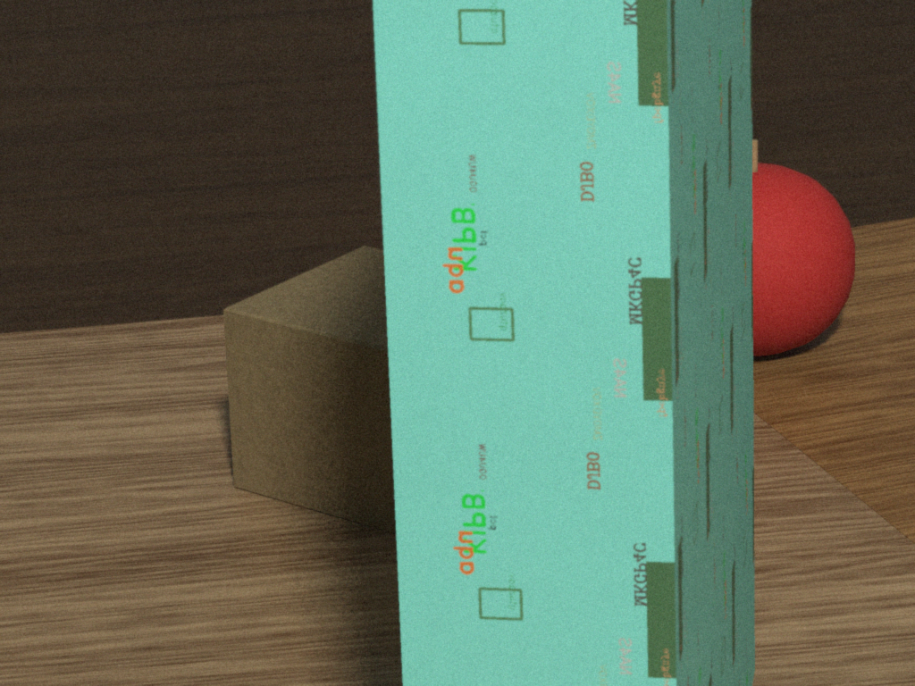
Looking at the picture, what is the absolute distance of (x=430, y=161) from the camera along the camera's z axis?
28.39 inches

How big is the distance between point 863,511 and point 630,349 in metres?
0.35

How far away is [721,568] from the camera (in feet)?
2.81

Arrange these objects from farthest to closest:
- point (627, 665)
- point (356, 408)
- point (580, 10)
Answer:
1. point (356, 408)
2. point (627, 665)
3. point (580, 10)

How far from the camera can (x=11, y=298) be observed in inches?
151.52

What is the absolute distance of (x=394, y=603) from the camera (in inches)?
40.07

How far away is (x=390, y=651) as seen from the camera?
3.246 feet

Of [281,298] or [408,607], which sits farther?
[281,298]

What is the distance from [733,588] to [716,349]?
8.7 cm

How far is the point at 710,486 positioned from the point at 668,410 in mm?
94

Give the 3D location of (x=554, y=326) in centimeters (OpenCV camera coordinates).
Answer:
(1.9, -0.3, 73.0)

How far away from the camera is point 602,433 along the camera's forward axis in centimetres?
73.7

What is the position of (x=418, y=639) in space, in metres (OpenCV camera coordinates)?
(-0.008, 0.062, 0.760)

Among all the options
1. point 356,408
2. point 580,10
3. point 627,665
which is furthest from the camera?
point 356,408

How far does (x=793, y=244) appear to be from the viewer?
1151 millimetres

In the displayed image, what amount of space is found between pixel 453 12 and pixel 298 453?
1.252 ft

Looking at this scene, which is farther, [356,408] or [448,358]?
[356,408]

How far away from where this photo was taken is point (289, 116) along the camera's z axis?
14.482ft

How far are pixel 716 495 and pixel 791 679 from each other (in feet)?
0.47

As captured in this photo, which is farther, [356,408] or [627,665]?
[356,408]

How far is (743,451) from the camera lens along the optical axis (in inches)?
35.99

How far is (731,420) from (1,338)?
412 mm

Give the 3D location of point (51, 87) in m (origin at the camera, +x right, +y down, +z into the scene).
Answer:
(-0.508, -0.320, 4.563)
